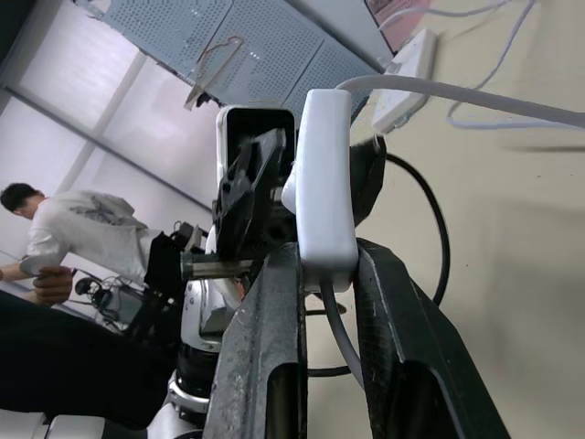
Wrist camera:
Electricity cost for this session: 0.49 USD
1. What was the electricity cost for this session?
The electricity cost for this session was 0.49 USD.
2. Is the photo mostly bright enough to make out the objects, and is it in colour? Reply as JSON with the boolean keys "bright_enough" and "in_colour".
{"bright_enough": true, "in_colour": true}
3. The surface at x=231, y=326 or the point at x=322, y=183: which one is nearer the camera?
surface at x=231, y=326
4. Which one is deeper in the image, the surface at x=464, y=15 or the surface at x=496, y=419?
surface at x=464, y=15
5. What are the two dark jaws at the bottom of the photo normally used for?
Gripping and holding objects
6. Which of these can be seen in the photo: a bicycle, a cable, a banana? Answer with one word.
Cable
